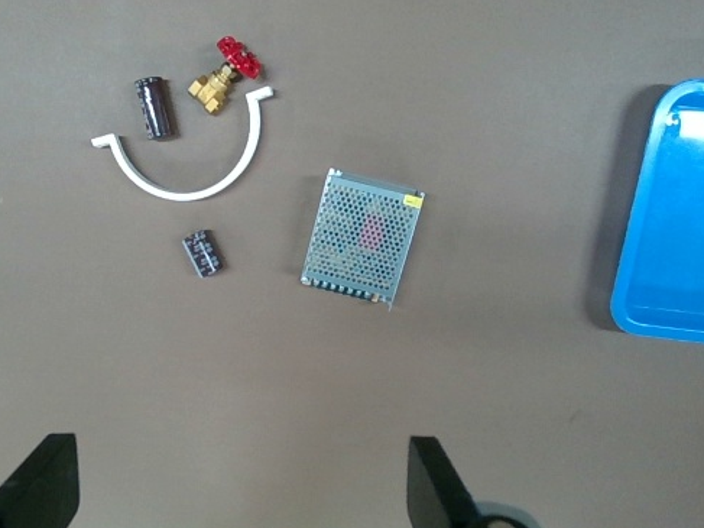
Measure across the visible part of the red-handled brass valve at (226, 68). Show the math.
Physical size ≈ 7.0 cm
Edges: (197, 98), (245, 50)
Size in the image = sqrt((245 - 197)^2 + (98 - 50)^2) = 68 px
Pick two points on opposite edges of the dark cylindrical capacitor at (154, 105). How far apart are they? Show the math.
Physical size ≈ 6.1 cm
Edges: (148, 78), (163, 137)
Size in the image = sqrt((163 - 148)^2 + (137 - 78)^2) = 61 px
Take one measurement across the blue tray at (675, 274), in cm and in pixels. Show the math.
Physical size ≈ 25.8 cm
Edges: (673, 88), (673, 337)
Size in the image = 337 - 88 = 249 px
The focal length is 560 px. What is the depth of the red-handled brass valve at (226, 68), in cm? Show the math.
Depth = focal length * physical size / size in the image = 560 * 7.0 / 68 = 57.6 cm
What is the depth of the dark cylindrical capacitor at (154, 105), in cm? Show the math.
Depth = focal length * physical size / size in the image = 560 * 6.1 / 61 = 56.0 cm
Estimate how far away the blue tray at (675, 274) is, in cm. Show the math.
Depth = focal length * physical size / size in the image = 560 * 25.8 / 249 = 58.0 cm
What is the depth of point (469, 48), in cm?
57.6
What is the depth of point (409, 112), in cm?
59.2
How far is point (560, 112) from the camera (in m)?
0.583
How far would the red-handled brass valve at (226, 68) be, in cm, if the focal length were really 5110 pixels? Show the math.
Depth = focal length * physical size / size in the image = 5110 * 7.0 / 68 = 526.0 cm
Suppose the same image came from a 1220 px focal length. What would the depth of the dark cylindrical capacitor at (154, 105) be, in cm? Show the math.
Depth = focal length * physical size / size in the image = 1220 * 6.1 / 61 = 122.0 cm
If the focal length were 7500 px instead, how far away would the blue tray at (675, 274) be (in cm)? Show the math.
Depth = focal length * physical size / size in the image = 7500 * 25.8 / 249 = 777.1 cm
